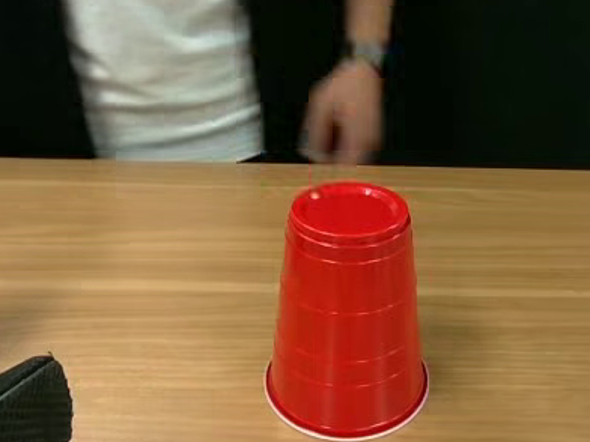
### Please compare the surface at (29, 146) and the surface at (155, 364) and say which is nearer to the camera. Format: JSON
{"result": "surface at (155, 364)"}

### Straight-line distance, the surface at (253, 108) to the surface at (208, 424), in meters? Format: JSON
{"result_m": 0.432}

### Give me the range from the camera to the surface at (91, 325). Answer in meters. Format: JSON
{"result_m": 0.409}

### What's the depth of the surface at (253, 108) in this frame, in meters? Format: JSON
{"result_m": 0.686}

